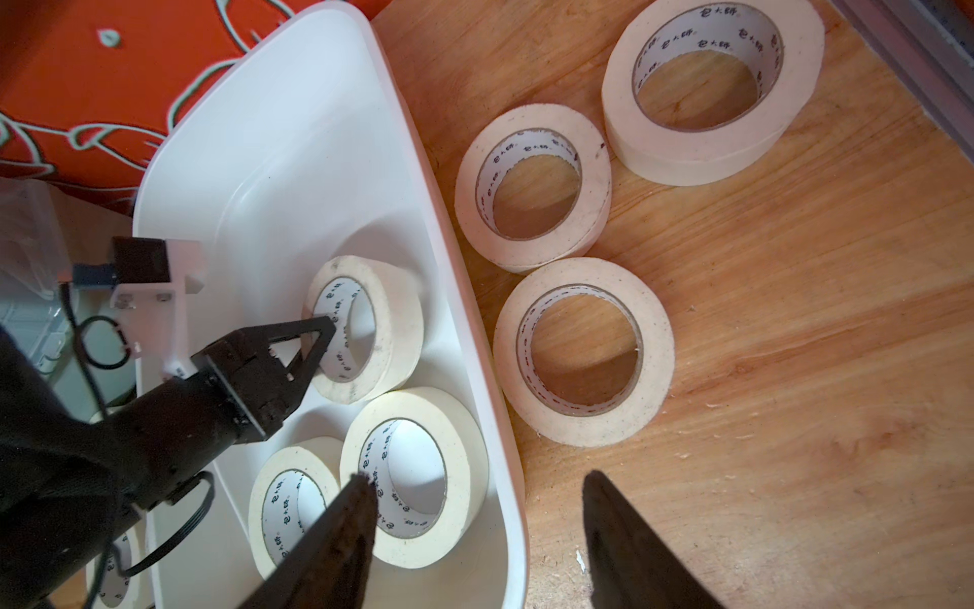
Does the end effector need a leftward or rightward shift to align with the cream masking-tape roll near (772, 32)?
Answer:
Right
Identify whether the end effector should move up or down in the wrist image to point at the cream masking-tape roll near (772, 32).
Answer:
Up
